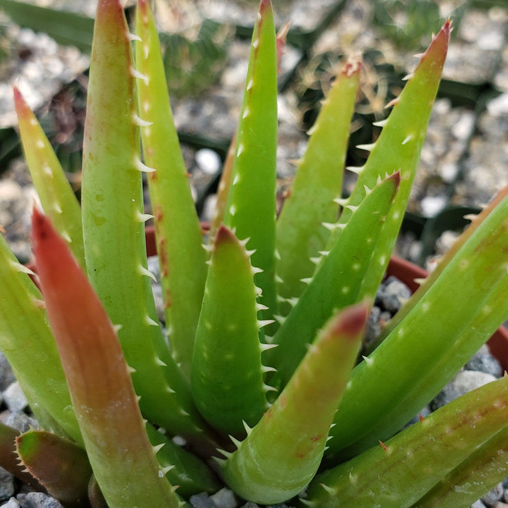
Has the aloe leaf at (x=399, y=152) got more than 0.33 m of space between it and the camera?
No.
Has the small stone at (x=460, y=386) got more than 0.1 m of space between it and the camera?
Yes.
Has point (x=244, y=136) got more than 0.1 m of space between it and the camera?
Yes.
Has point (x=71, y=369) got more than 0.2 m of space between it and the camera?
No.
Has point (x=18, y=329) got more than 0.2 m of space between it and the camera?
No.
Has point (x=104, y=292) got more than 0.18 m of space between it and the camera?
No.
